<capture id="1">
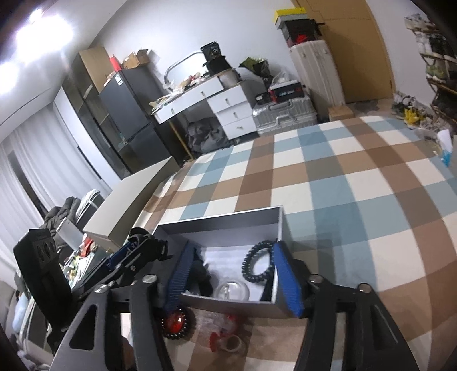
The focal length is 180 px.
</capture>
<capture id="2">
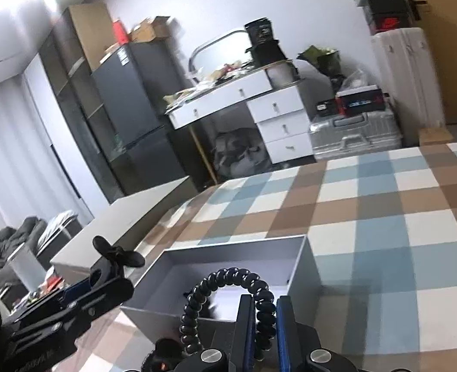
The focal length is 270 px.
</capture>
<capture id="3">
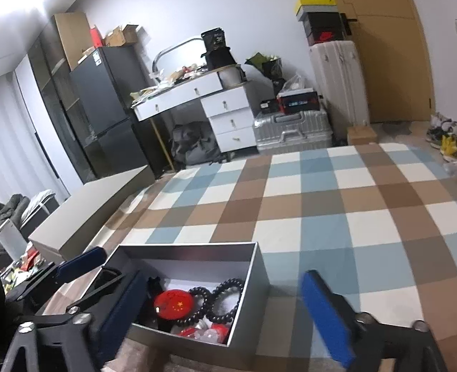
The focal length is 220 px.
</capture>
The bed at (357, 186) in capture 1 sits 8.4 inches from the camera.
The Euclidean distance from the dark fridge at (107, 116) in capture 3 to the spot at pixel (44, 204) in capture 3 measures 38.6 inches.
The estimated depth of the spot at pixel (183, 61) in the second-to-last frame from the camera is 86.4 inches.
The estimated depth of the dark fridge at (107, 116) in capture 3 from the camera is 69.9 inches.
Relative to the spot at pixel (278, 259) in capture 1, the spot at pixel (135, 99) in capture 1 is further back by 52.9 inches.
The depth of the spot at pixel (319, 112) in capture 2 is 55.4 inches.
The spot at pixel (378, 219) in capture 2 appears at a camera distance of 11.5 inches.
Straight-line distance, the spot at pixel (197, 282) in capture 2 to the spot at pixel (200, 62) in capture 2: 82.7 inches.
